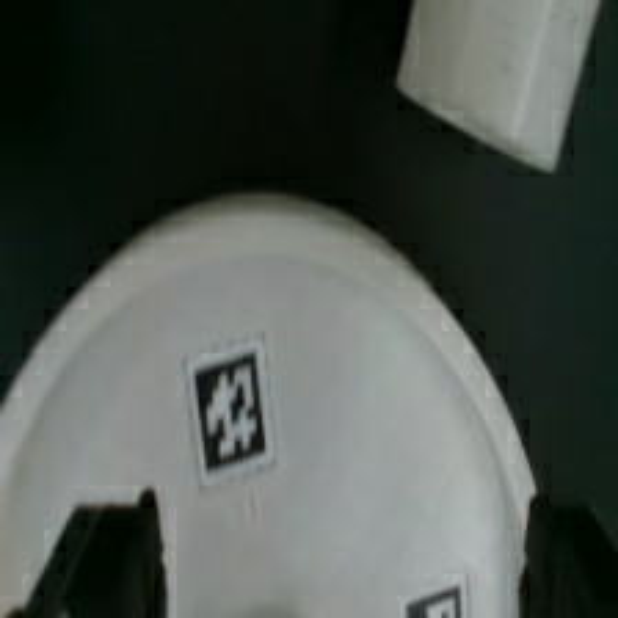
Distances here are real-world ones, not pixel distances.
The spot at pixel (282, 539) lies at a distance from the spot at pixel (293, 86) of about 86 mm.
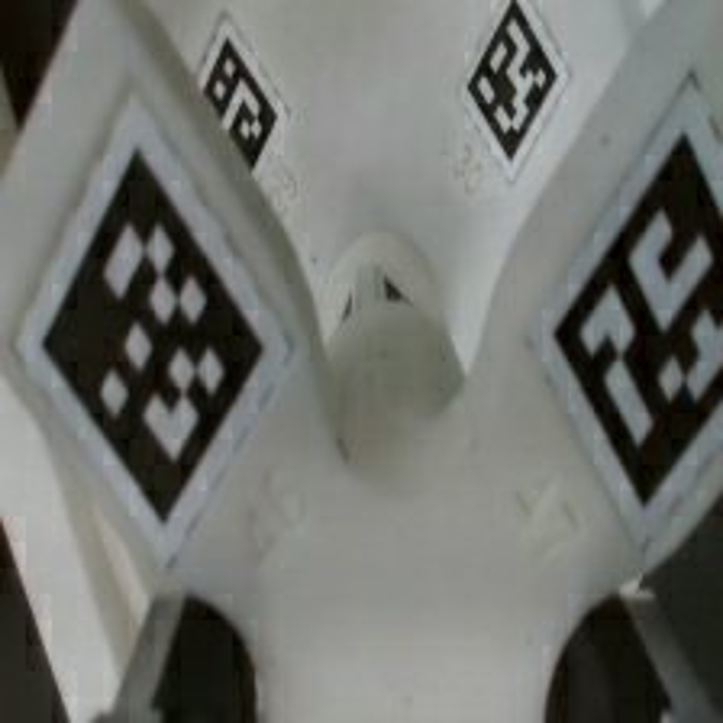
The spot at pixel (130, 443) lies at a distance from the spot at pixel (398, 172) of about 120 mm.
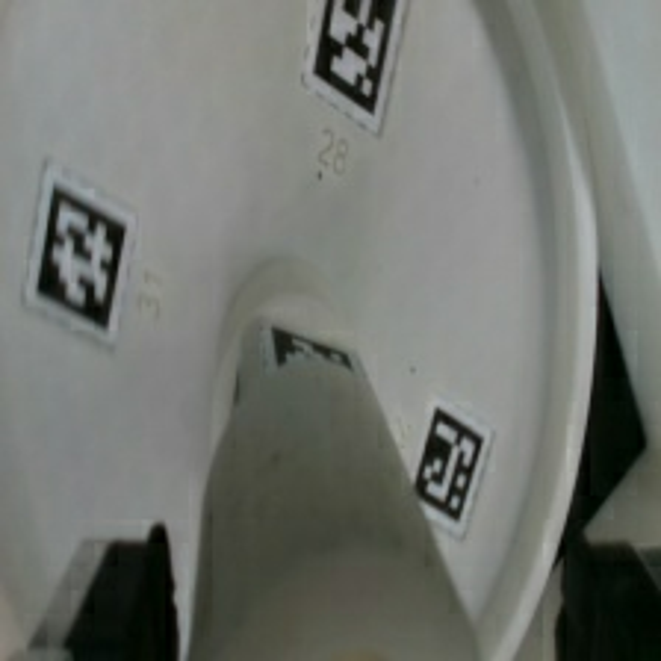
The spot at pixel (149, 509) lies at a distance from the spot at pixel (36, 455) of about 34 mm.
